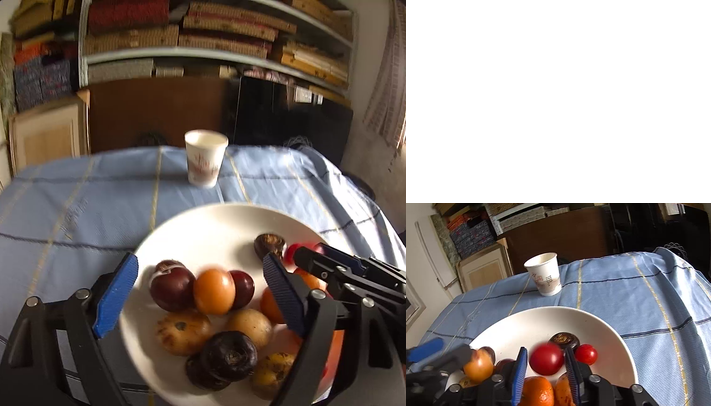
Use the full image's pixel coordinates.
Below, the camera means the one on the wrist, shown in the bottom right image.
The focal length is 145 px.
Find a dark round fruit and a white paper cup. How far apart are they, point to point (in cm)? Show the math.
Dark round fruit: at (564, 338), depth ~ 18.6 cm
White paper cup: at (546, 274), depth ~ 29.4 cm
Offset in the image plane ~ 11.8 cm
Depth offset = 29.4 - 18.6 = 10.8 cm
Distance = sqrt(offset in the image plane**2 + depth offset**2) = sqrt(11.8**2 + 10.8**2) = 16.0 cm
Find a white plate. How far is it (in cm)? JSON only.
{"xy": [546, 310], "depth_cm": 23.5}
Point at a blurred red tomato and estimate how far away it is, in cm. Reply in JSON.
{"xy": [547, 358], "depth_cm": 10.8}
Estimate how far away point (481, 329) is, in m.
0.31
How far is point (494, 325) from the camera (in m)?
0.24
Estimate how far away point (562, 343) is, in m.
0.18
